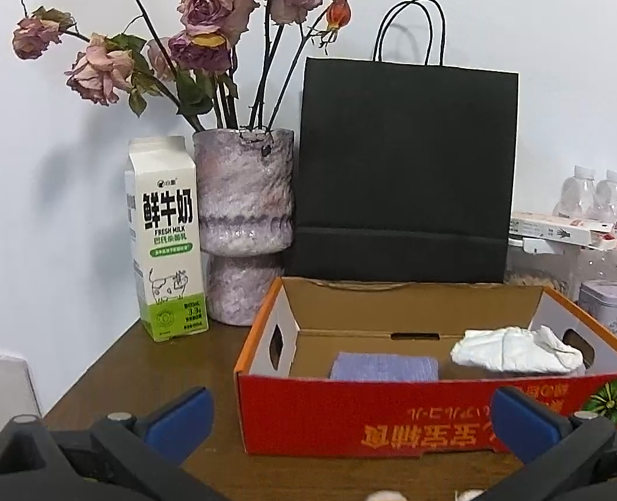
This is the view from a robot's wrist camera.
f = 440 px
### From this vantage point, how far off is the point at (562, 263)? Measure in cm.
49.6 cm

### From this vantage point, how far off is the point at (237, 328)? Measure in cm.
52.7 cm

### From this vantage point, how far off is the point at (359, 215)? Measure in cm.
49.9 cm

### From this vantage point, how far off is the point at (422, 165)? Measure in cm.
48.0 cm

